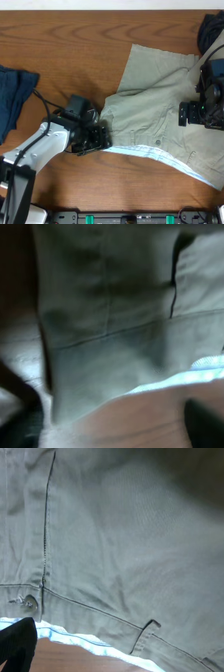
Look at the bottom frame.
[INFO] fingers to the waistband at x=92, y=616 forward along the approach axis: 89 mm
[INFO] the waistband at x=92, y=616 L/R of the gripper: left
